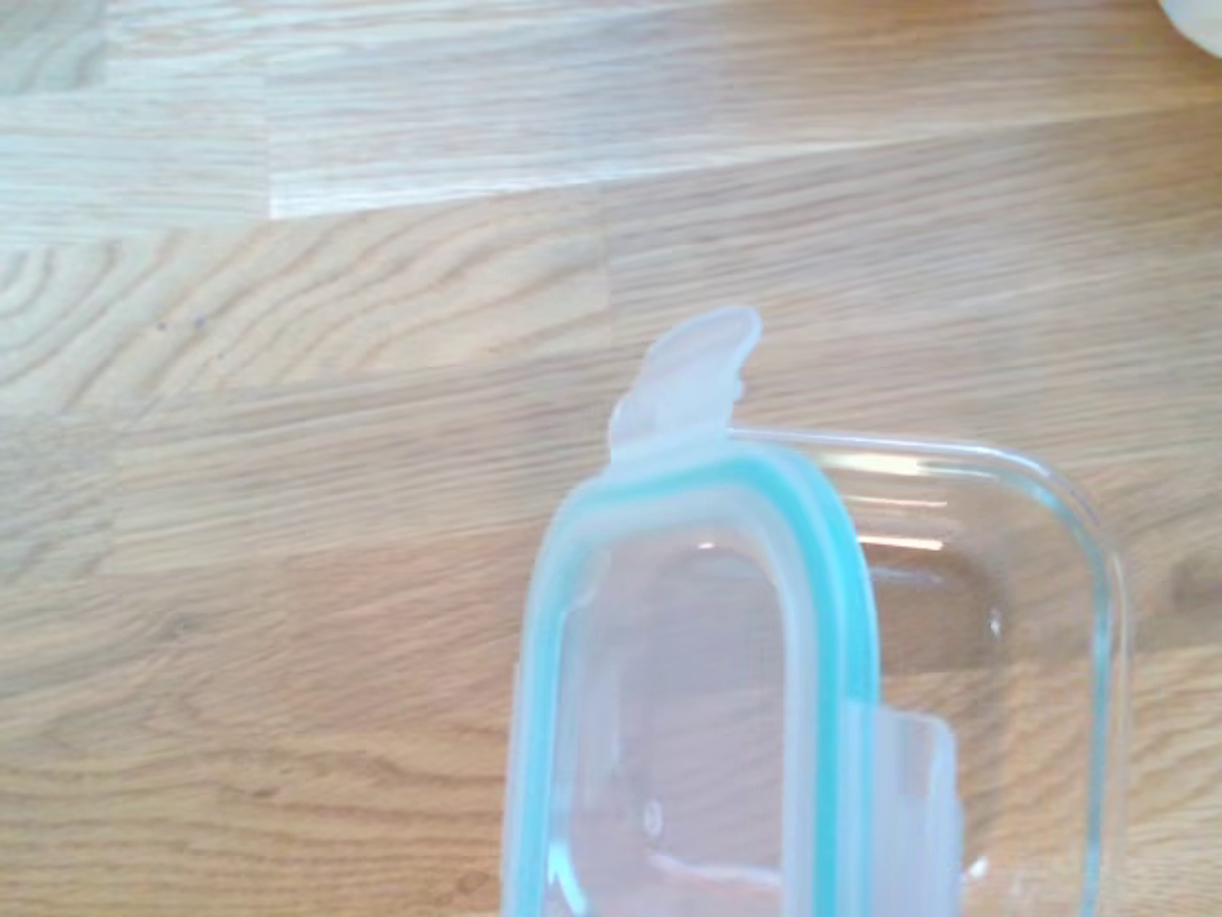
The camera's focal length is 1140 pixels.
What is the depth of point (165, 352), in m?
0.34
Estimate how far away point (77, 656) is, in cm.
32.8
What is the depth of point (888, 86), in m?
0.34
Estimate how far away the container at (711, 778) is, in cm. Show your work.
True size ≈ 16.2 cm
Opposite edges: (527, 613), (1125, 613)
Size in the image = 1125 − 527 = 598 px
Depth = focal length × true size / size in the image = 1140 × 16.2 / 598 = 30.9 cm
